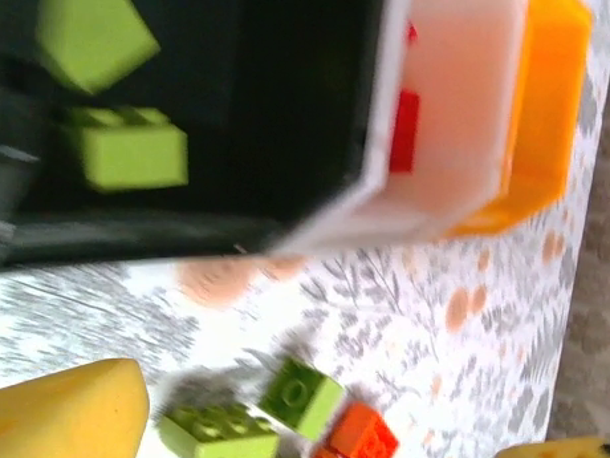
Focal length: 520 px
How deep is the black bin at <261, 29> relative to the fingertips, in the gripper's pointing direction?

15.9 centimetres

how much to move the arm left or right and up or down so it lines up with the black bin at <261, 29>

left 5.5 centimetres and up 3.7 centimetres

